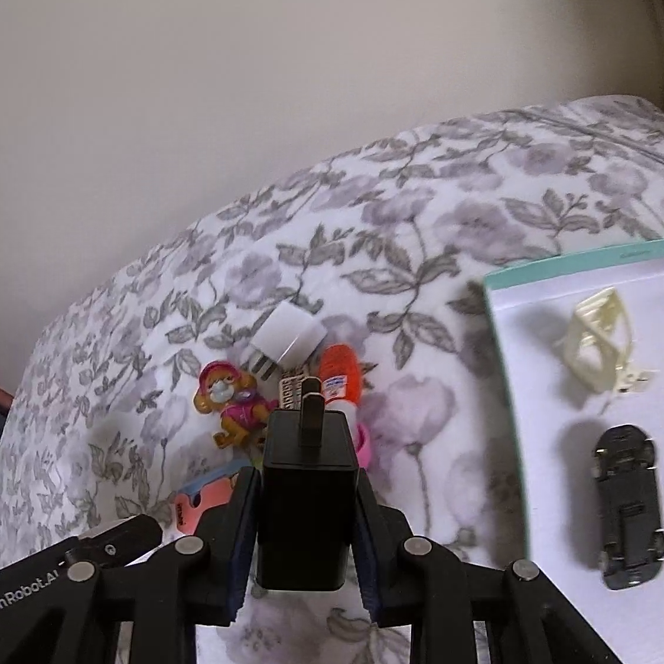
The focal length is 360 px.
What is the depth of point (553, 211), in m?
0.207
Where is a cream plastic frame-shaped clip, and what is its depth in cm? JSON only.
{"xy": [599, 344], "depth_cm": 12.8}
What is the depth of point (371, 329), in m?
0.248
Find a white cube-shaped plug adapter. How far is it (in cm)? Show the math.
Location: (286, 341)
Endpoints: (261, 326), (306, 361)
Apparent size = sqrt((306 - 261)**2 + (361 - 326)**2) = 57 px
Real size ~ 4.3 cm
Depth = focal length * real size / apparent size = 360 * 4.3 / 57 = 27.2 cm
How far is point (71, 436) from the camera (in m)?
0.409
